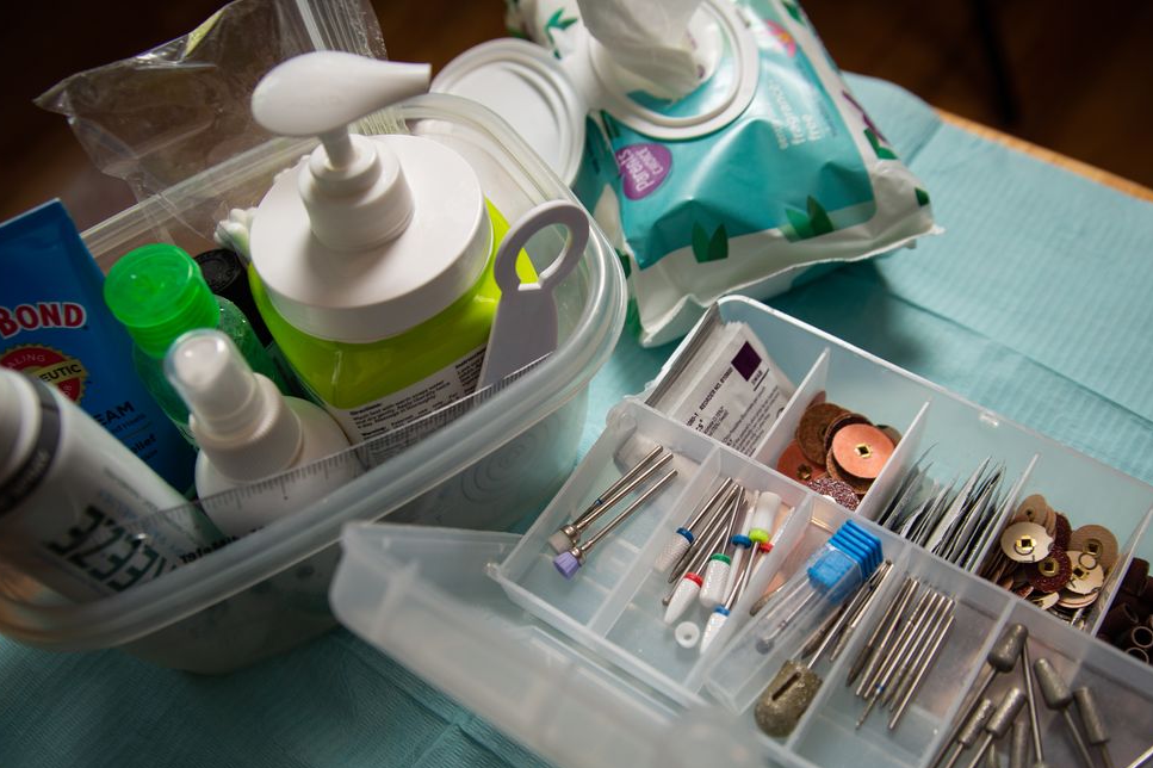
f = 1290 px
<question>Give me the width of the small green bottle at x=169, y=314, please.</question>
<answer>3.7 cm</answer>
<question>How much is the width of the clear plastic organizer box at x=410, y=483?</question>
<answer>17.7 cm</answer>
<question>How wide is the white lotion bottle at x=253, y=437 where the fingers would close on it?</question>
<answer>4.7 cm</answer>
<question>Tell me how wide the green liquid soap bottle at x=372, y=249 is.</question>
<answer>9.3 cm</answer>
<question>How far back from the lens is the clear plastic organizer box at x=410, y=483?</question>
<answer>47.3 cm</answer>
